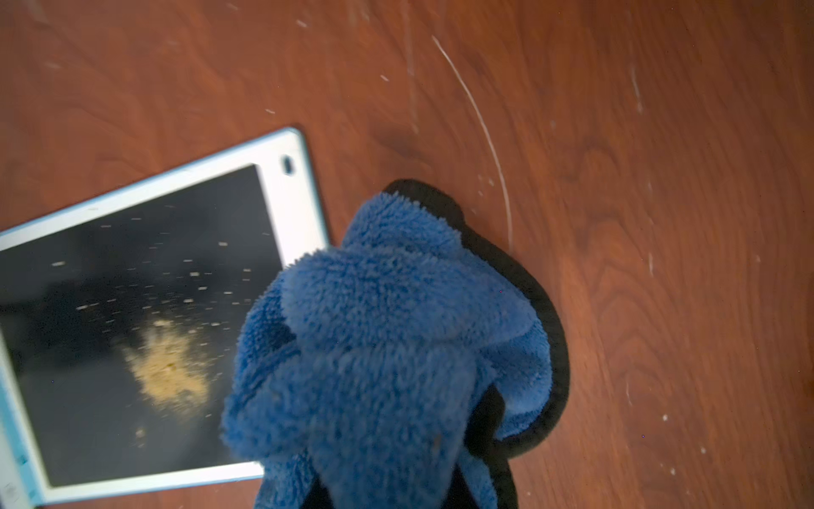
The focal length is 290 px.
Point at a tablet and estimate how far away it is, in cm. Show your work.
Pixel: (134, 278)
Opposite edges: (145, 180), (183, 486)
Size in pixels = √((183 − 145)² + (486 − 180)²) = 308 px
Real size ≈ 18.8 cm
Depth = focal length × real size / size in pixels = 290 × 18.8 / 308 = 17.7 cm
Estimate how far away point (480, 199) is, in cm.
15.0
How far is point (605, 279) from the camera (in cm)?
14.6
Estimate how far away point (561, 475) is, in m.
0.16
